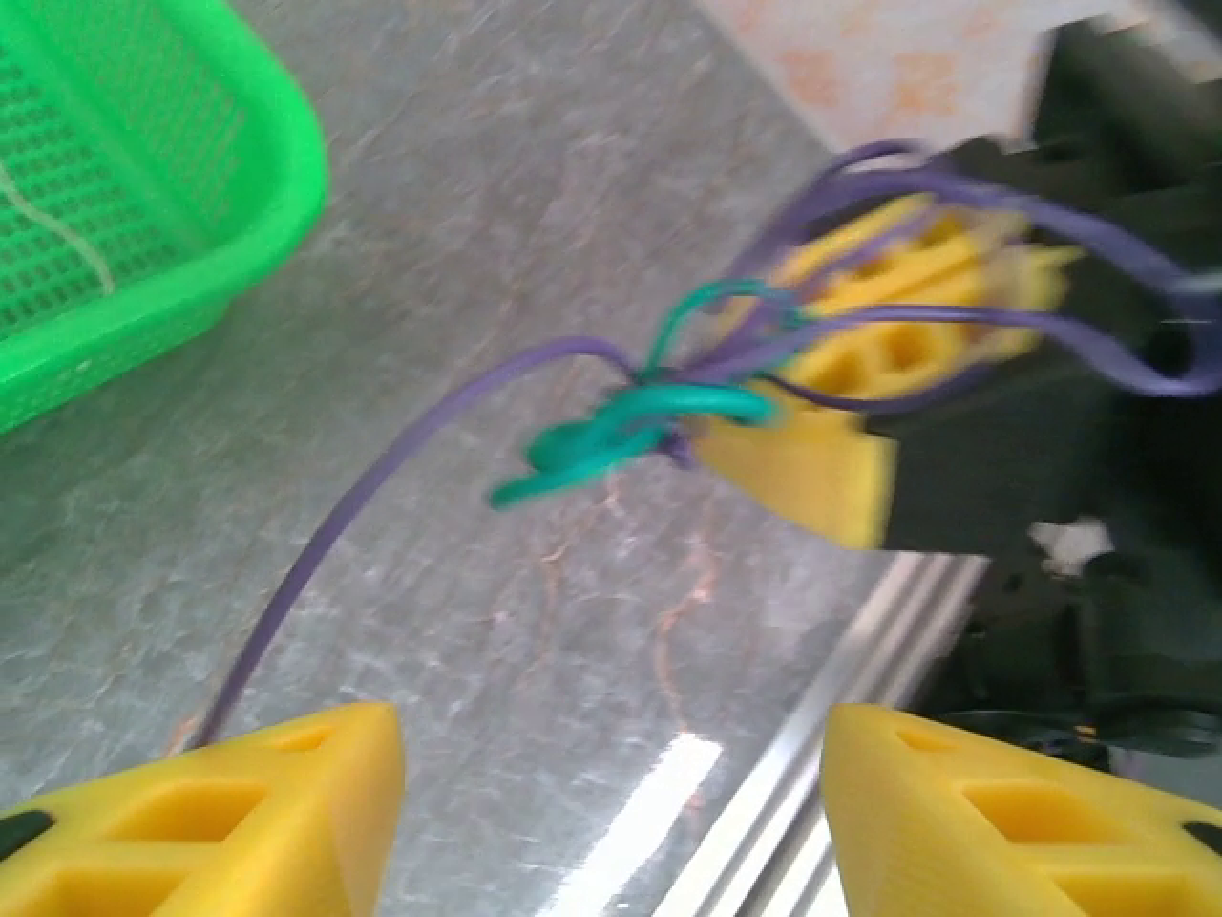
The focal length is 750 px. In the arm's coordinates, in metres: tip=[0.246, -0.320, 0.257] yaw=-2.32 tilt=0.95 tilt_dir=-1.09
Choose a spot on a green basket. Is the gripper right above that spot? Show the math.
Green basket: pixel (163, 151)
Spot straight below the gripper: (361, 776)
Gap right in the image: about -0.120 m
Gap up in the image: about 0.249 m
Image right, in the arm's axes = (cos(yaw), sin(yaw)) = (cos(-2.32), sin(-2.32)) = (-0.681, -0.732)
Image up, in the arm's axes = (-sin(yaw), cos(yaw)) = (0.732, -0.681)
Move = gap right * image right + gap up * image up = -0.120 * (-0.681, -0.732) + 0.249 * (0.732, -0.681) = (0.264, -0.082) m
Target = tip + move = (0.246, -0.320) + (0.264, -0.082) = (0.510, -0.402) m
Length of the move = sqrt(0.264^2 + (-0.082)^2) = 0.276 m
Lined up (within 0.02 m)? 0.276 >= 0.02, so no
